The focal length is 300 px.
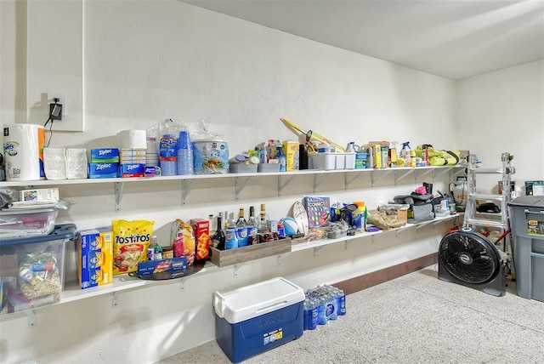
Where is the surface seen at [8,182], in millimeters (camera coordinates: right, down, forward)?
(-1224, 2, 1374)

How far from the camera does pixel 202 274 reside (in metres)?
2.10

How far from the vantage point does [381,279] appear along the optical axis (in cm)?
315

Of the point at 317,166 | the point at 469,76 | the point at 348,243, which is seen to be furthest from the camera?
the point at 469,76

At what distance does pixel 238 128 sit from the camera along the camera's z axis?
2.27 m

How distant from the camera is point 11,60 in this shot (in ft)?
5.09

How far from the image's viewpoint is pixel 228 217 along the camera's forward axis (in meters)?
2.17

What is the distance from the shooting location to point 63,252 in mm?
1469

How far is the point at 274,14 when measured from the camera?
7.24 ft

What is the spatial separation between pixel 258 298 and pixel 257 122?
133cm

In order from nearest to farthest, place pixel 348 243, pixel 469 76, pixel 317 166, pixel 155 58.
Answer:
pixel 155 58
pixel 317 166
pixel 348 243
pixel 469 76

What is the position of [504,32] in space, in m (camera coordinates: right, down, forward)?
(2.06, -1.32, 2.62)

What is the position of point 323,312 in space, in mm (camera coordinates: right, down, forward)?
(410, 1040, 2355)

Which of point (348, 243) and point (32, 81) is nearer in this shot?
point (32, 81)

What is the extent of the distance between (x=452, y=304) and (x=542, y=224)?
3.43 feet

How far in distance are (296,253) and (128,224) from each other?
1.37 m

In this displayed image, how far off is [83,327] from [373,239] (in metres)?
2.57

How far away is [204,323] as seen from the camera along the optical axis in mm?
2127

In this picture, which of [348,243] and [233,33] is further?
[348,243]

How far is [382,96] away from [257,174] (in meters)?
1.97

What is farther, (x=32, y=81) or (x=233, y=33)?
(x=233, y=33)

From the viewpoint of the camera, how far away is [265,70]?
239 cm

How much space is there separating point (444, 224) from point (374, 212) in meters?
1.52
